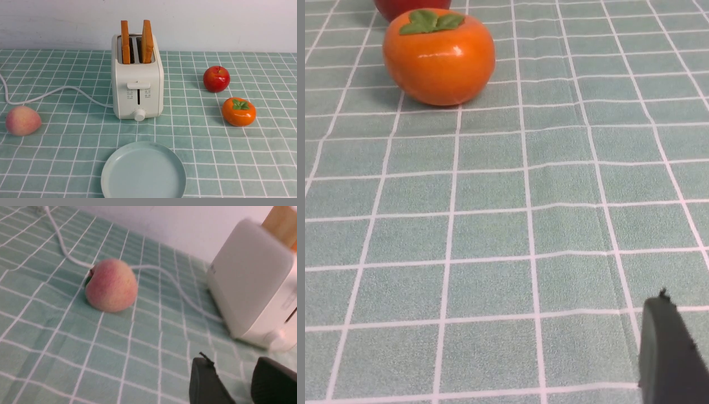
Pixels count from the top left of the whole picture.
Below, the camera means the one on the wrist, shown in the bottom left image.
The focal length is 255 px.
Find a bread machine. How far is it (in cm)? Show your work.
Position in the image: (253, 285)
Opposite edges: (229, 331), (293, 254)
Size in pixels = sqrt((293 - 229)^2 + (331 - 254)^2) = 100 px
True size ≈ 16.1 cm
Depth = focal length * true size / size in pixels = 255 * 16.1 / 100 = 41.1 cm
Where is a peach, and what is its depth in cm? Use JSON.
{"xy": [111, 285], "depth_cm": 33.5}
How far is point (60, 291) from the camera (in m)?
0.366
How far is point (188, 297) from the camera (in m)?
0.520
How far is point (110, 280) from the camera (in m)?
0.333
